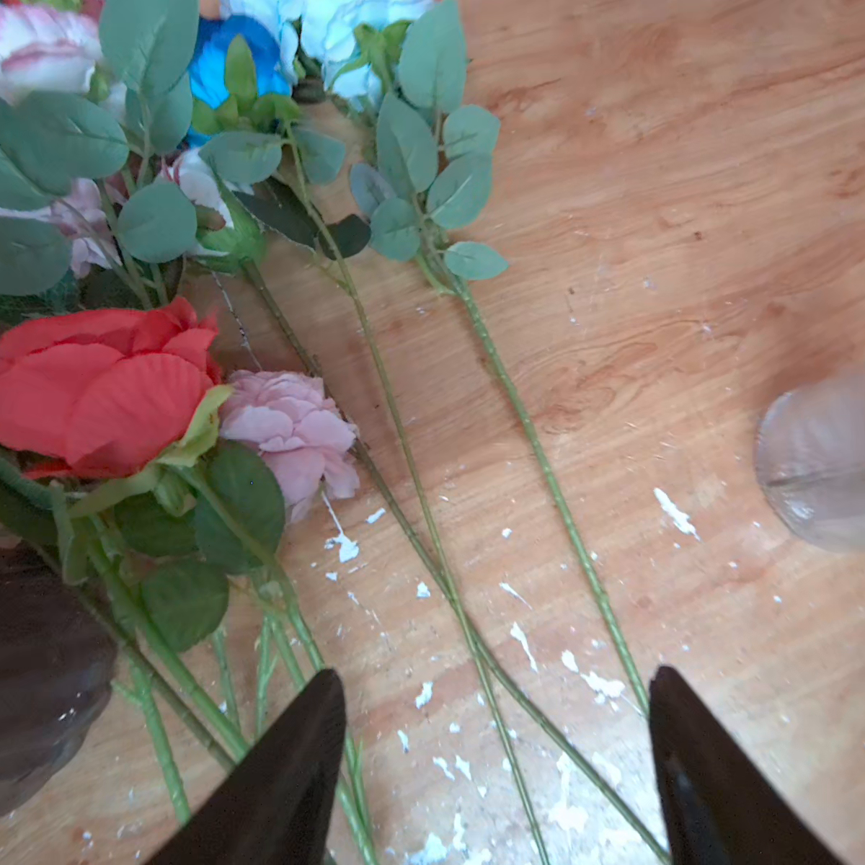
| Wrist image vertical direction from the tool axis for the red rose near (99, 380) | Up. |
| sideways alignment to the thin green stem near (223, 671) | Left 4.6 in. |
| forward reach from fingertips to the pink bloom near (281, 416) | 4.9 in. |
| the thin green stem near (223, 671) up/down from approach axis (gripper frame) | Down 4.0 in. |
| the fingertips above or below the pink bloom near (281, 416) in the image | Below. |
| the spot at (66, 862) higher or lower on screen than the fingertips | Lower. |
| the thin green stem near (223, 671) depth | 8.4 in. |
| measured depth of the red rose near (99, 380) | 6.4 in. |
